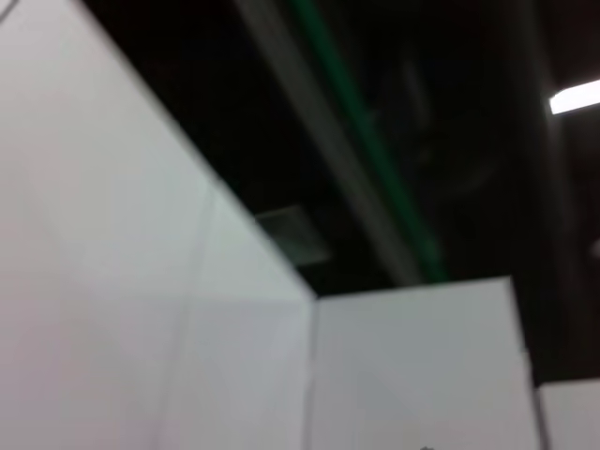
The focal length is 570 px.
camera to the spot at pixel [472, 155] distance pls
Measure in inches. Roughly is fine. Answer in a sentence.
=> From the lens, the spot at pixel [472, 155] is about 91 inches away.
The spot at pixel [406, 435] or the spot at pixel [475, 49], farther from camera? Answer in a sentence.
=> In this photo, of the spot at pixel [406, 435] and the spot at pixel [475, 49], the more distant one is the spot at pixel [475, 49].
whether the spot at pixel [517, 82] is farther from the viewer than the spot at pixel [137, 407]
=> Yes.
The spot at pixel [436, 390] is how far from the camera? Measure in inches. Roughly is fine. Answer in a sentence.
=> The distance between the camera and the spot at pixel [436, 390] comes out to 39 inches.
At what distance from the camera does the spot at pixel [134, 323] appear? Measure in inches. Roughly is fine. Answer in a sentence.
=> The spot at pixel [134, 323] is at a depth of 27 inches.
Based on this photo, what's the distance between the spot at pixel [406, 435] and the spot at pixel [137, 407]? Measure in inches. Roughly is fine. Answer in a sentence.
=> The distance of the spot at pixel [406, 435] from the spot at pixel [137, 407] is about 20 inches.
